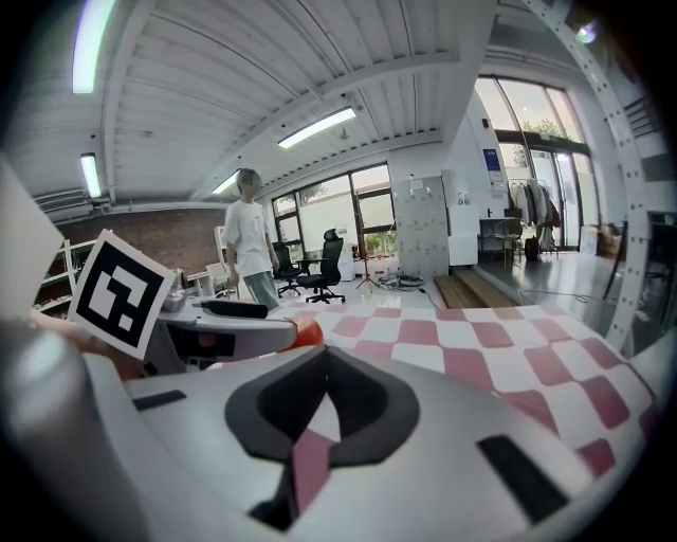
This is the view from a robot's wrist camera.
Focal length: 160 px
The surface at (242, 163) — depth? 2697 mm
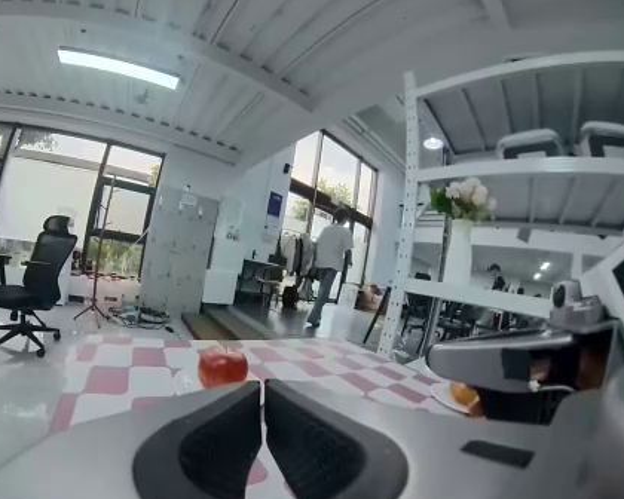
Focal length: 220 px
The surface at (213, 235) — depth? 3148 mm
